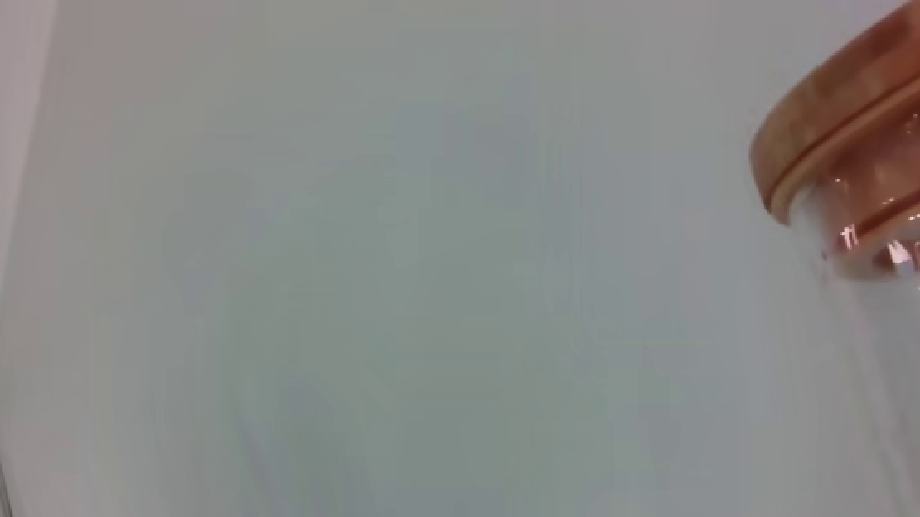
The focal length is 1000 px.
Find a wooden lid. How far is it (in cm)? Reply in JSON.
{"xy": [861, 90], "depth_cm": 19.2}
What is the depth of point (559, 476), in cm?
67.4
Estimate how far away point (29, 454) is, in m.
2.235
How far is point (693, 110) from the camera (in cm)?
53.3
